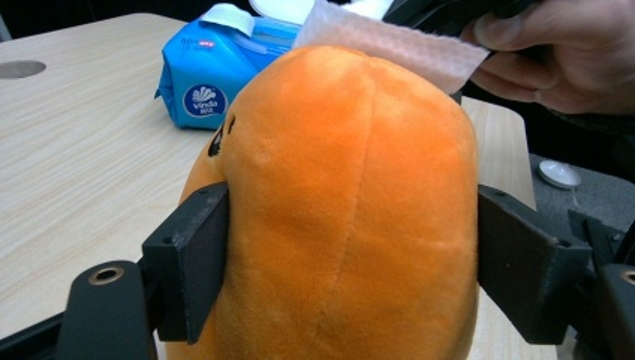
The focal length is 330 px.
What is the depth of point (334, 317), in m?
0.070
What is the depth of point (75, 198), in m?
0.212
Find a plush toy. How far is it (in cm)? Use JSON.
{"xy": [340, 150], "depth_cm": 7.1}
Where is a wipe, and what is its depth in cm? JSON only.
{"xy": [444, 59], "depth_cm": 10.1}
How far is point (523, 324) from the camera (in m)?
0.069
